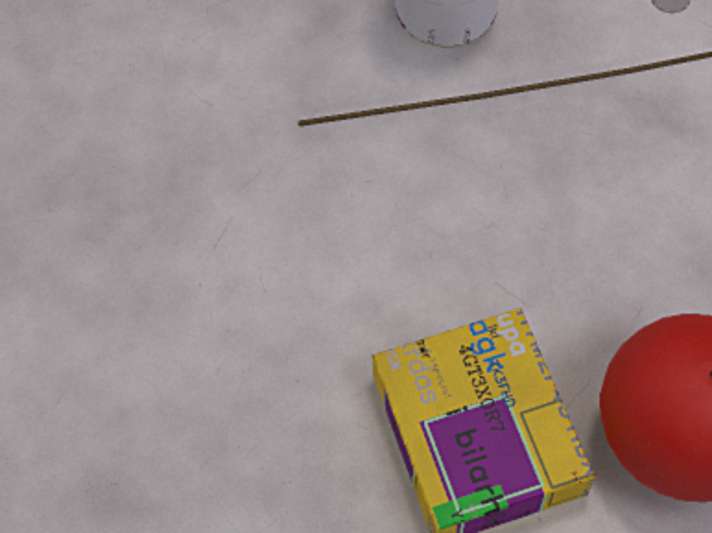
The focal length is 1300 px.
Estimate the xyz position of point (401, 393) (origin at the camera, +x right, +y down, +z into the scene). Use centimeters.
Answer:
(1.9, 5.4, 55.8)

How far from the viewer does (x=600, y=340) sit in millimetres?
594

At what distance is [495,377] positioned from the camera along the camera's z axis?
560 mm

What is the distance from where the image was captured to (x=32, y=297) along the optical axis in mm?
612

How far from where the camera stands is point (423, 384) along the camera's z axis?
0.56 metres

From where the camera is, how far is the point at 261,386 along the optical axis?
0.59 metres

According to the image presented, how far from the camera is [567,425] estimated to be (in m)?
0.55

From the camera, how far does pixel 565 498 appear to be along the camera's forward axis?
55.4 cm

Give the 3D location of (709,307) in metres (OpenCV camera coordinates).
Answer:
(0.162, 0.018, 0.600)

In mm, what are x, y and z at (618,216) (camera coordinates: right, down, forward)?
(125, -24, 623)

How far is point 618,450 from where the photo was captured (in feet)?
1.75

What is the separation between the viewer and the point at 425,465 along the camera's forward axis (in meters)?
0.54
